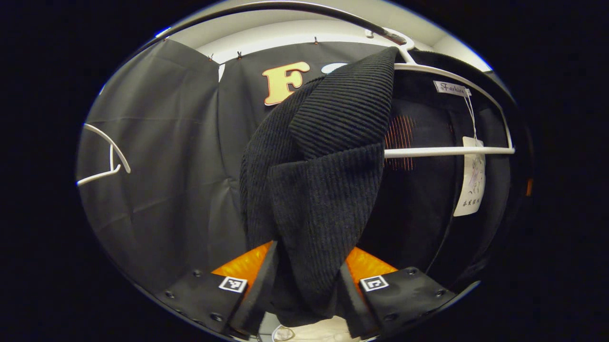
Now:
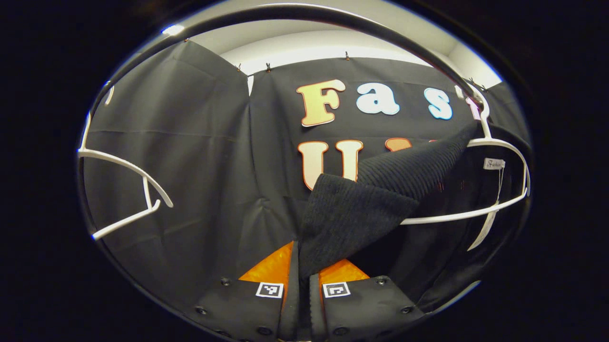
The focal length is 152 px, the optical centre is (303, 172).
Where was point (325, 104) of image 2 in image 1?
[288, 84]
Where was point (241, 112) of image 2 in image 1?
[209, 96]
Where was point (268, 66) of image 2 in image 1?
[239, 54]
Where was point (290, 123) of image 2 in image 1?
[255, 103]
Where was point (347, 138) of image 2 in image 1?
hidden
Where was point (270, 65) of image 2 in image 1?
[241, 53]
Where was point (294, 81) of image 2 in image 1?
[262, 66]
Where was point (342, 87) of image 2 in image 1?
[307, 68]
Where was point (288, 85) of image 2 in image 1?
[256, 69]
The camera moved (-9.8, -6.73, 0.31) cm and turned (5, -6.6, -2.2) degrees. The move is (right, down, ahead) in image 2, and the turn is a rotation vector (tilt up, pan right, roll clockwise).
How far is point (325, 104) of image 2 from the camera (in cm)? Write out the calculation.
Same point in image 1: (288, 84)
Lens distortion: too large to triangulate
Depth: about 75.8 cm
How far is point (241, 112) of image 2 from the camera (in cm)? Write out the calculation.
Same point in image 1: (209, 96)
Lens distortion: too large to triangulate
Depth: about 79.4 cm
